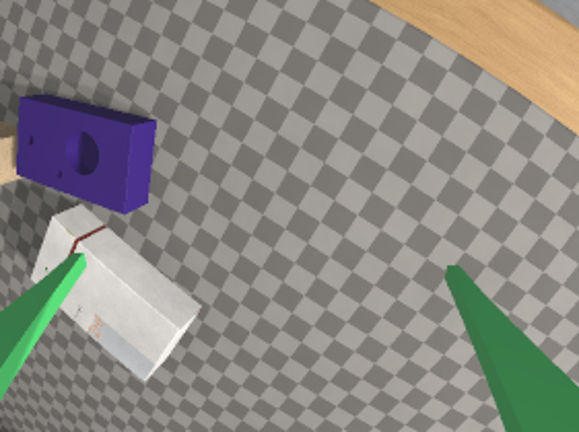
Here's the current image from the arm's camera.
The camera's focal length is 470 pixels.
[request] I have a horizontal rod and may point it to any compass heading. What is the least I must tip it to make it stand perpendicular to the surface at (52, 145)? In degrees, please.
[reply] 90 degrees.
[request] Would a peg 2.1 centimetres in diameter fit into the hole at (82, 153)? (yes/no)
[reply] Yes.
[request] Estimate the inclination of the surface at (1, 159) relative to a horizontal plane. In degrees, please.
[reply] 90 degrees.
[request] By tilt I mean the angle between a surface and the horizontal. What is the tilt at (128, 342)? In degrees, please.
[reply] 0 degrees.
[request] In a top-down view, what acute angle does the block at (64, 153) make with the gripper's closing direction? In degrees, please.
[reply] 10 degrees.
